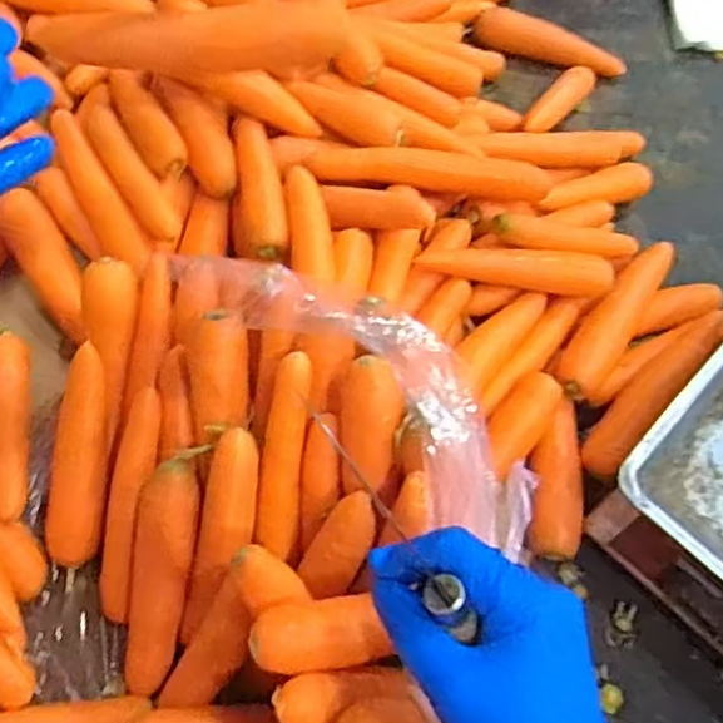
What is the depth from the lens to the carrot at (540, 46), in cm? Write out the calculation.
Edge pixels: (475, 20), (626, 70)
Physical size across the view ≈ 17.3 cm
Size in pixels = √((626 - 475)² + (70 - 20)²) = 159 px
Focal length ≈ 730 px
Distance from the camera = focal length × physical size / size in pixels = 730 × 17.3 / 159 = 79.4 cm
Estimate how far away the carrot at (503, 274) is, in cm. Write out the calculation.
Edge pixels: (414, 264), (614, 278)
Physical size across the view ≈ 16.0 cm
Size in pixels = √((614 - 414)² + (278 - 264)²) = 200 px
Distance from the camera = focal length × physical size / size in pixels = 730 × 16.0 / 200 = 58.4 cm
